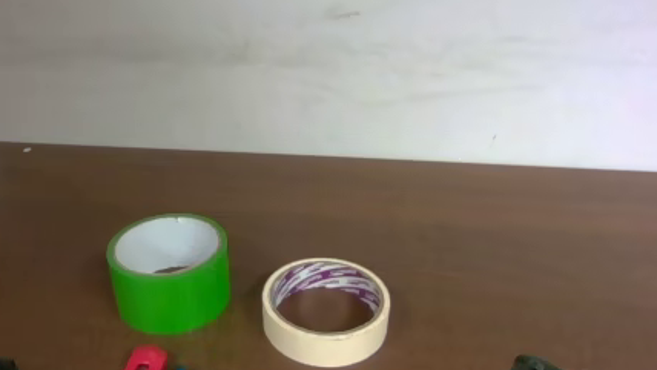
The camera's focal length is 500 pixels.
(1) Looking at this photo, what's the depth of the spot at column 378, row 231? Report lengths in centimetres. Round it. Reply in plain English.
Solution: The camera sees the spot at column 378, row 231 at a depth of 48 centimetres.
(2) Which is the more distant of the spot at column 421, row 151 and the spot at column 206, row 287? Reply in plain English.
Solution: Between the spot at column 421, row 151 and the spot at column 206, row 287, the object deeper in the scene is the spot at column 421, row 151.
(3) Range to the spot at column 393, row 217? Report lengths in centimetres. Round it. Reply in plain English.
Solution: In this image, the depth of the spot at column 393, row 217 is roughly 50 centimetres.
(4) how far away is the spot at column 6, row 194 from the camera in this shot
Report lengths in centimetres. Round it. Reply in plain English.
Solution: The photo places the spot at column 6, row 194 at a depth of 53 centimetres.
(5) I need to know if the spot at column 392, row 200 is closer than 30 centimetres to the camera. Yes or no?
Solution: no
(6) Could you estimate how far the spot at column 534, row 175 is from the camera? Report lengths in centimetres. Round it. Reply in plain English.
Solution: The depth of the spot at column 534, row 175 is 59 centimetres.
